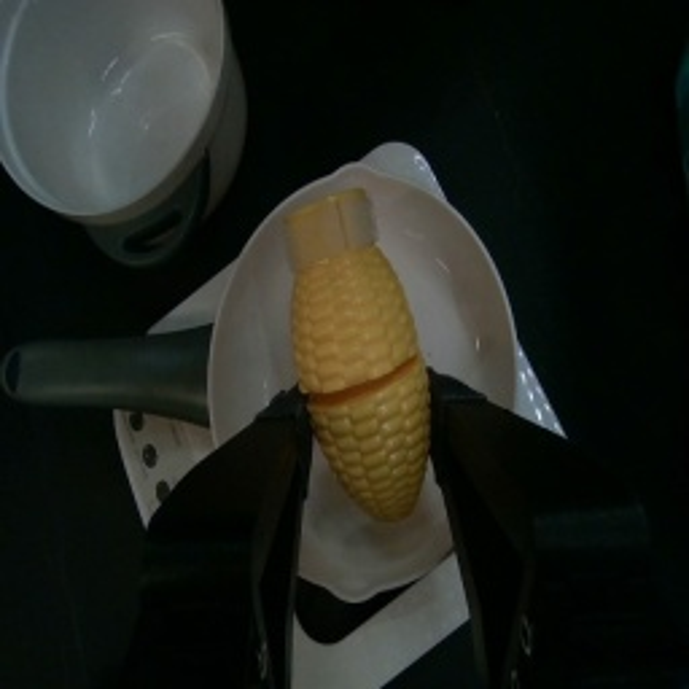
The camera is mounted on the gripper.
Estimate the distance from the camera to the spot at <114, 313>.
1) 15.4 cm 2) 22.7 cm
2) 22.7 cm
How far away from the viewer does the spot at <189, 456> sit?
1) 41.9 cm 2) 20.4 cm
2) 20.4 cm
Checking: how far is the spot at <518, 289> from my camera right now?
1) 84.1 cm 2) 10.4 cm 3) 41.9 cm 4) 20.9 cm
4) 20.9 cm
